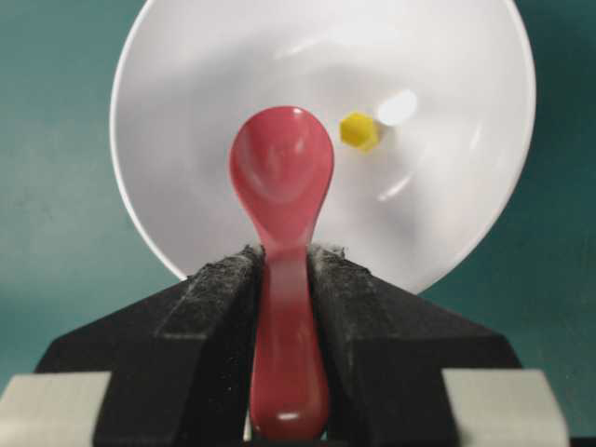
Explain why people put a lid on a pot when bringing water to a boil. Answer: A lid traps heat and steam, so the water boils sooner and less energy is wasted.
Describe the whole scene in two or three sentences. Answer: A dark gripper with pale pads near the bottom corners holds a red spoon-like utensil over a white bowl. Inside the bowl is a small yellow hexagonal piece. The bowl rests on a plain dark green or teal surface.
Depth estimate for point (x=176, y=16), please. Give it in inches. Number only. Answer: 9.5
Measure the straight-line distance from point (x=176, y=16) to point (x=359, y=216). Give it in inches. Number only. Answer: 4.3
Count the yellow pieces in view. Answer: Just one
Next: depth of point (x=103, y=71) minus depth of the block at pixel (x=358, y=132). Give it in inches. Number only. Answer: 2.6
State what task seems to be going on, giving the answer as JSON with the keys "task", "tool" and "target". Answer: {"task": "apparently scooping a small piece from a bowl", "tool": "red spoon-like utensil", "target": "small yellow hexagonal piece"}
